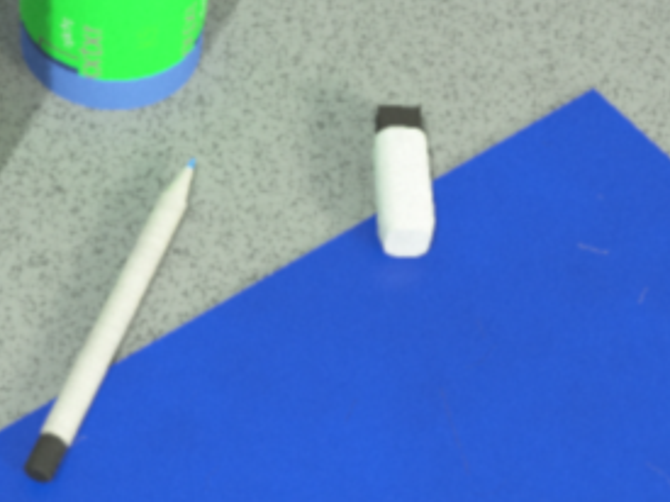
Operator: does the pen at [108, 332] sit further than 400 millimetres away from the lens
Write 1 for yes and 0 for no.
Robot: 1
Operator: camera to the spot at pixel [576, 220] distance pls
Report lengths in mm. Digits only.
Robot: 605
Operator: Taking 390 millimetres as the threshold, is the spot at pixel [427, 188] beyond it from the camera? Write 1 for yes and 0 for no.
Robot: 1
